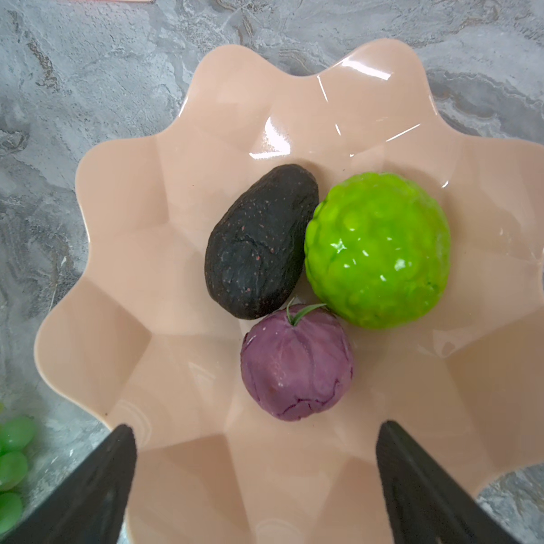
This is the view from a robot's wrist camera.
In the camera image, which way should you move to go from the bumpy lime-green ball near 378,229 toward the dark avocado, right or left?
left
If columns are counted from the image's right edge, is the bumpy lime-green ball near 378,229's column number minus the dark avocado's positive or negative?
negative
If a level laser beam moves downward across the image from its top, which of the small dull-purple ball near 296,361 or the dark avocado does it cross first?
the dark avocado
